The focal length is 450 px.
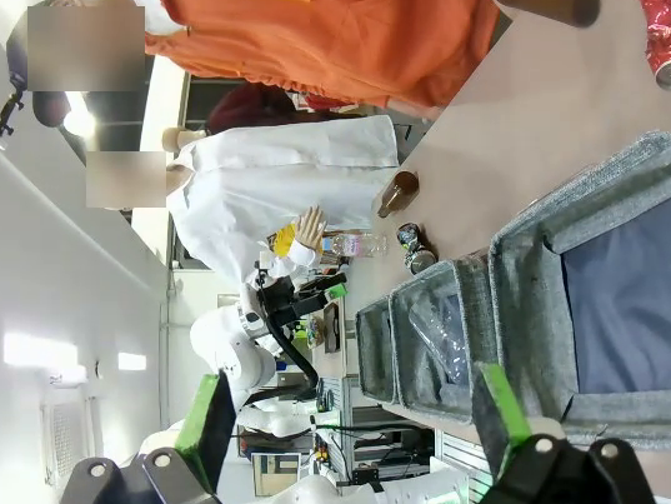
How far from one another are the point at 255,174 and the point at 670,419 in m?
1.16

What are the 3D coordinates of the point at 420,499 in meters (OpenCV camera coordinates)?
(0.201, 0.586, 0.943)

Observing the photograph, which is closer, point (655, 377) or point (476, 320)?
point (655, 377)

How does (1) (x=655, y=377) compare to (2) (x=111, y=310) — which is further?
(2) (x=111, y=310)

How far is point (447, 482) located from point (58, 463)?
256.8 cm

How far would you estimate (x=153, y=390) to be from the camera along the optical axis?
4597 millimetres

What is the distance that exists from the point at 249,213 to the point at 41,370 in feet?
6.93

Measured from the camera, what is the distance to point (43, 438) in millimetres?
2186

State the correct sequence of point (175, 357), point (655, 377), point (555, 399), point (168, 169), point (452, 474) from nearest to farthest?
point (655, 377)
point (555, 399)
point (452, 474)
point (168, 169)
point (175, 357)

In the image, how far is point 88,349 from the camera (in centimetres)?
314.1

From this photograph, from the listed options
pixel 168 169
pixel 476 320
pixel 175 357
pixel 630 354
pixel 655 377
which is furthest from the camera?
pixel 175 357

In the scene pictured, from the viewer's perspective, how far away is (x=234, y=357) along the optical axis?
0.82m

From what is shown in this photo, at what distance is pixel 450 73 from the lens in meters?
0.73

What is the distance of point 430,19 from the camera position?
63.0 centimetres

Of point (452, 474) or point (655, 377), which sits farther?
point (452, 474)

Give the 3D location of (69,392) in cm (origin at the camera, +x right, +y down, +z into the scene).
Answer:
(-187.8, 97.5, 267.8)

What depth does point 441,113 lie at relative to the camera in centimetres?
83.0

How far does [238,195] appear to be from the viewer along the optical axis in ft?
4.17

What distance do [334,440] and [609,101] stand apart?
2309 millimetres

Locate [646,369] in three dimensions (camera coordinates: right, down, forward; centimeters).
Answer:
(28.3, 10.6, 33.1)

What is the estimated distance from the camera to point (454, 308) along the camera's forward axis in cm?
75.5

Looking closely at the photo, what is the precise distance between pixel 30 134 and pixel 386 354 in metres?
2.72

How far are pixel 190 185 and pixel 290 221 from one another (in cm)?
32.4
